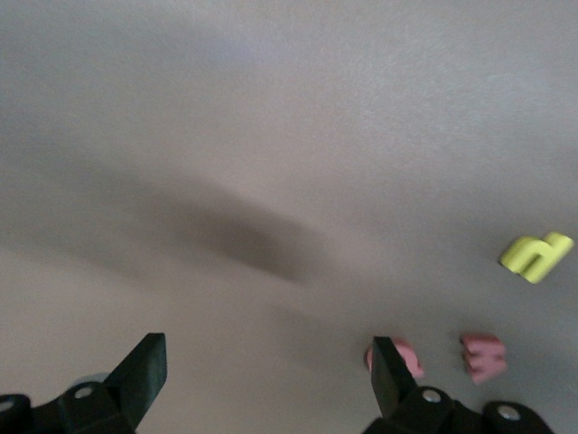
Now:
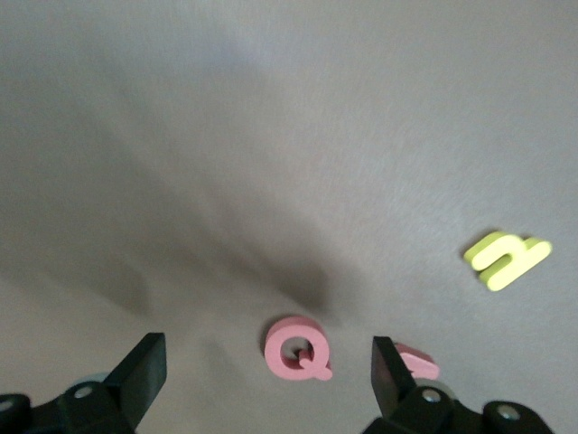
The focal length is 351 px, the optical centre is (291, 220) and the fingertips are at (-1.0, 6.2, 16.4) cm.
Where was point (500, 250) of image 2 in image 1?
[531, 255]
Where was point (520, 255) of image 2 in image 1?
[548, 254]
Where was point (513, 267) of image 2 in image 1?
[545, 264]
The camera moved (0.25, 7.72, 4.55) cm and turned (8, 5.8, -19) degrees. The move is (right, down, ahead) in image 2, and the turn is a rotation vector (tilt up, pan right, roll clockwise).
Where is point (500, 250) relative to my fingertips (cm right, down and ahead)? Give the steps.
Same point in image 1: (531, 255)
Lens distortion: small
Corrected for the turn = (531, 255) rotated by (-8, -5.8, 19) degrees = (459, 371)
Disparity in y = 371 - 250 = 121 px
Pixels from centre = 371 - 220 = 151 px
Depth = (focal length * move down - pixels from centre * move ahead) / disparity = (351 * 7.72 - 151 * 4.55) / 121 = (2709.72 - 687.05) / 121 = 2022.67 / 121 = 16.7 cm
Right of the camera = (x - centre x) * depth / focal length = (500 - 291) * 16.7 / 351 = 9.9 cm
Down from the camera = (y - centre y) * depth / focal length = (250 - 220) * 16.7 / 351 = 1.4 cm
From the fingertips = (right, down, depth) - fingertips = (9.9, 1.4, 16.7) - (-1.0, 6.2, 16.4) = (10.9, -4.8, 0.3) cm
Would the fingertips close on that exact spot? no
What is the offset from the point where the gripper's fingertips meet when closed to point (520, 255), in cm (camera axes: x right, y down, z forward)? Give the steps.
Same point in image 1: (548, 254)
Lens distortion: small
Corrected for the turn = (548, 254) rotated by (-8, -5.8, 19) degrees = (474, 375)
Disparity in y = 375 - 255 = 120 px
Pixels from centre = 375 - 220 = 155 px
Depth = (focal length * move down - pixels from centre * move ahead) / disparity = (351 * 7.72 - 155 * 4.55) / 120 = (2709.72 - 705.25) / 120 = 2004.47 / 120 = 16.7 cm
Right of the camera = (x - centre x) * depth / focal length = (520 - 291) * 16.7 / 351 = 10.9 cm
Down from the camera = (y - centre y) * depth / focal length = (255 - 220) * 16.7 / 351 = 1.7 cm
From the fingertips = (right, down, depth) - fingertips = (10.9, 1.7, 16.7) - (-1.0, 6.2, 16.4) = (11.9, -4.5, 0.3) cm
Would the fingertips close on that exact spot? no
